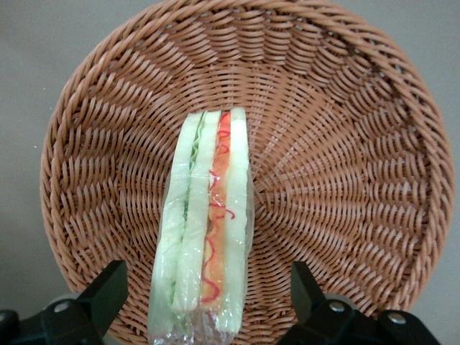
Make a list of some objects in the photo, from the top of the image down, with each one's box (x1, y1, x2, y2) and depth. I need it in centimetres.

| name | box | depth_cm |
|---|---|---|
| brown wicker basket | [41, 0, 453, 344] | 23.1 |
| wrapped sandwich | [148, 108, 254, 344] | 13.9 |

